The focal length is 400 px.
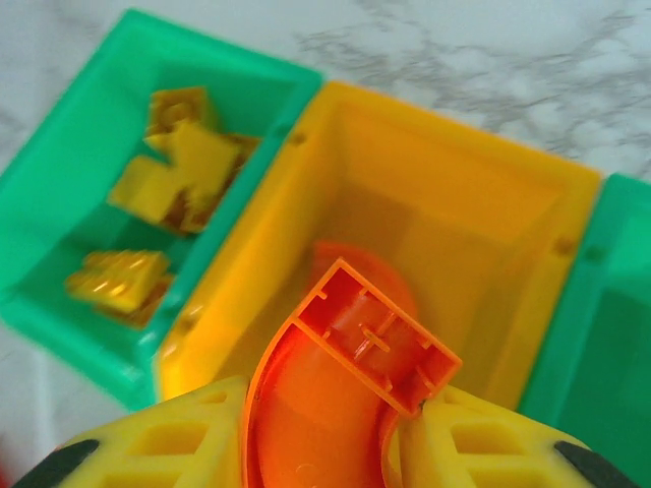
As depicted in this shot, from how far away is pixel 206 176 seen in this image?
200 millimetres

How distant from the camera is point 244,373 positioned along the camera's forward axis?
21.9 cm

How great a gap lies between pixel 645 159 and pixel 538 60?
0.088 meters

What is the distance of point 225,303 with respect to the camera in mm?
161

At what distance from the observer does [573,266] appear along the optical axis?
14.1cm

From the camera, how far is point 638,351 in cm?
19.7

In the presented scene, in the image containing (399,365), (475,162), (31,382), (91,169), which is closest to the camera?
(399,365)

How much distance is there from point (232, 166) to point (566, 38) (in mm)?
231

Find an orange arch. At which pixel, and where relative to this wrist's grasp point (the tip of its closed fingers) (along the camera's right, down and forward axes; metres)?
(351, 355), offset (0.004, -0.015, -0.015)

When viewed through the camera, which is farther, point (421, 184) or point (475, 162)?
point (421, 184)

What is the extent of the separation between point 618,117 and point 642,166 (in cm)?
3.4

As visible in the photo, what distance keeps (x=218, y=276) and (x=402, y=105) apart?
10.5cm

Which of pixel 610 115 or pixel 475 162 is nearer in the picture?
pixel 475 162

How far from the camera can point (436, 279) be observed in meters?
0.221

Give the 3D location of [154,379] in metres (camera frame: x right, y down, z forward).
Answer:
(-0.069, 0.053, 0.159)

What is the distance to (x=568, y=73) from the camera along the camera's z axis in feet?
0.821

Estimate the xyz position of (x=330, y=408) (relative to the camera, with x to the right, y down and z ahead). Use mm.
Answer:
(1, 33, 82)

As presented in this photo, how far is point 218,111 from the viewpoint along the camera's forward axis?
0.238 metres
